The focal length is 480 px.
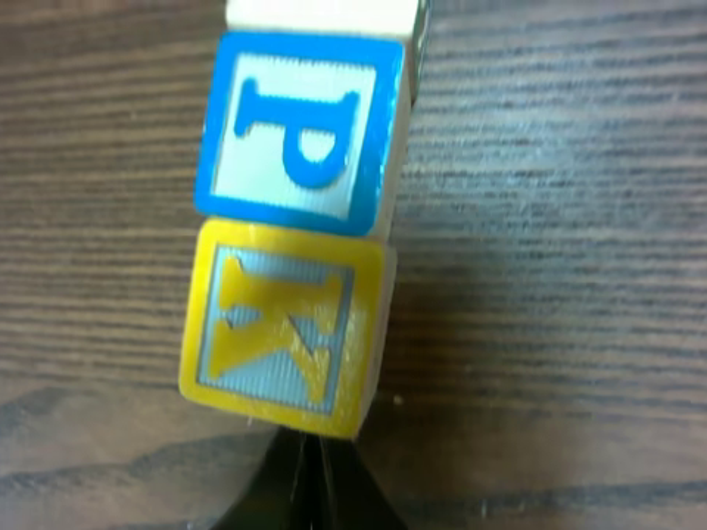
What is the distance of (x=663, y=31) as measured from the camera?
0.308 feet

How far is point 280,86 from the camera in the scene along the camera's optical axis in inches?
2.90

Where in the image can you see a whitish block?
[321, 12]

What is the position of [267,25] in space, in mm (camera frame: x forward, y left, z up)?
(74, 14, 38)

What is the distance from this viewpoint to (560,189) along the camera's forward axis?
9.6cm

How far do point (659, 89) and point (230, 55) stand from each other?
0.259ft

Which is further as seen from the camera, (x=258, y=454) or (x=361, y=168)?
(x=258, y=454)

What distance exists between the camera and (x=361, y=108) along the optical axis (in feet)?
0.24

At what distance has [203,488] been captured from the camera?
10.6cm

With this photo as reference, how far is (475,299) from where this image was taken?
9.9 cm

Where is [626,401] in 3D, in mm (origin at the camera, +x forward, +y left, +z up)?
(94, -51, -26)

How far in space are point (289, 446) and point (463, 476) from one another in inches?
1.66

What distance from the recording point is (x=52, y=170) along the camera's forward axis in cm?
11.3

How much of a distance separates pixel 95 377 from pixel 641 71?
5.28 inches

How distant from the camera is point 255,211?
0.242 ft

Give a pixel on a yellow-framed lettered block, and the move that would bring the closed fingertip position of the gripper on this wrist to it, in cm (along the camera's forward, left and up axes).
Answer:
(283, 331), offset (-2.2, 0.2, 2.4)

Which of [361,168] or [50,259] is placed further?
[50,259]

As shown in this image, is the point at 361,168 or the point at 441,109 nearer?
the point at 361,168

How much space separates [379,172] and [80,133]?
3.29 inches
